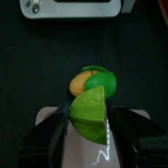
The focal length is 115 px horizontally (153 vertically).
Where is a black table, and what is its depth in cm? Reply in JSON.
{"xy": [32, 65], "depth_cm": 20.0}
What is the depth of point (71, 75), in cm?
20.9
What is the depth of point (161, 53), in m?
0.245
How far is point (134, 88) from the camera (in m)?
0.225
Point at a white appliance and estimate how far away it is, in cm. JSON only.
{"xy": [72, 6], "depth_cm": 18.5}
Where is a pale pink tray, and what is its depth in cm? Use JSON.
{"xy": [98, 163], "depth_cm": 19.6}
